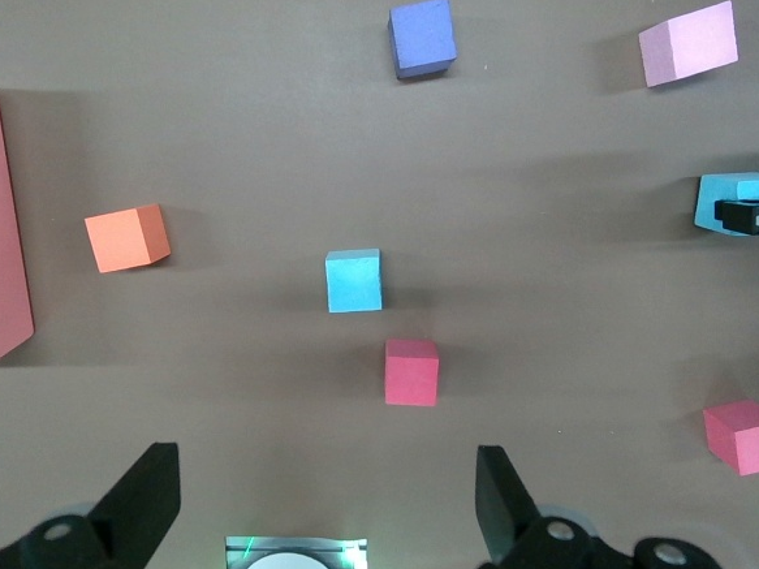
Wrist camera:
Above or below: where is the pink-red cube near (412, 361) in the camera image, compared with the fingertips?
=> above
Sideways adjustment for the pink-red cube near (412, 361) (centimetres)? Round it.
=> right: 7 cm
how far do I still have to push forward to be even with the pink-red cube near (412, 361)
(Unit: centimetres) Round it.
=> 40 cm
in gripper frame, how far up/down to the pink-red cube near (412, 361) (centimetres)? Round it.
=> down: 8 cm
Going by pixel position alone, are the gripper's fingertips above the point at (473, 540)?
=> yes
